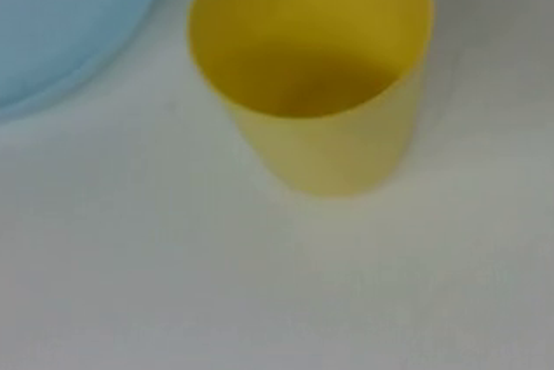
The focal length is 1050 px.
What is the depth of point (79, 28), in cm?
43.3
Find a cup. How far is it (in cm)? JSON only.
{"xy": [310, 20], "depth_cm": 38.0}
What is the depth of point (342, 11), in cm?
37.5
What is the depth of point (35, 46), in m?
0.43
